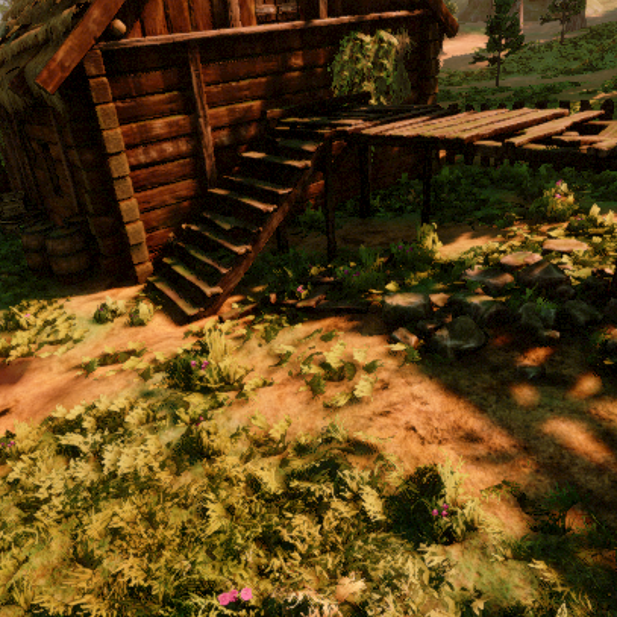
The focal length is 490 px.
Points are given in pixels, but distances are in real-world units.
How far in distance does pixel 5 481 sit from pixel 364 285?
4405mm

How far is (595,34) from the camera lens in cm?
2726

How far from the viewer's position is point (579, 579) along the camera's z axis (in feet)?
10.4

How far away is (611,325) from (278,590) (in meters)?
3.86

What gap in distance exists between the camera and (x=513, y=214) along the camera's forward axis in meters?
8.40

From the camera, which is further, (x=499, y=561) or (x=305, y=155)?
(x=305, y=155)

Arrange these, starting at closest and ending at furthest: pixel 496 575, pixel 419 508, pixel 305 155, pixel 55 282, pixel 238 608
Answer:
pixel 238 608 < pixel 496 575 < pixel 419 508 < pixel 55 282 < pixel 305 155

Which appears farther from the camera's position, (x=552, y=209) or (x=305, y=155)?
(x=305, y=155)

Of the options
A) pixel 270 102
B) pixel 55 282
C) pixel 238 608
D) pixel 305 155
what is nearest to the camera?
pixel 238 608

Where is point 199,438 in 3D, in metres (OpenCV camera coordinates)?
(-1.00, 1.16, 4.30)

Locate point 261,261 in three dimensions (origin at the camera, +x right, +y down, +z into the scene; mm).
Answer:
(-880, -853, 8552)

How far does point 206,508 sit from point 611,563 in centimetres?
261

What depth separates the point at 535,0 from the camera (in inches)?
1531

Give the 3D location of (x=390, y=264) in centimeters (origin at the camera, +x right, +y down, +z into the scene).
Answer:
(111, -64, 710)

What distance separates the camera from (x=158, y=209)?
26.8 ft

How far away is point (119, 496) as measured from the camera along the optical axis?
3692mm

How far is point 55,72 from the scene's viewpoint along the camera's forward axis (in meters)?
6.22

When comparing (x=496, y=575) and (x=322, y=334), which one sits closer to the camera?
(x=496, y=575)

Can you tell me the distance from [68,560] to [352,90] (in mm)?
9716

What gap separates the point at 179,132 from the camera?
7.92 meters

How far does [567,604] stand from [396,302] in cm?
289

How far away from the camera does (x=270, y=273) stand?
790cm

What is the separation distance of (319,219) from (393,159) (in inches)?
115
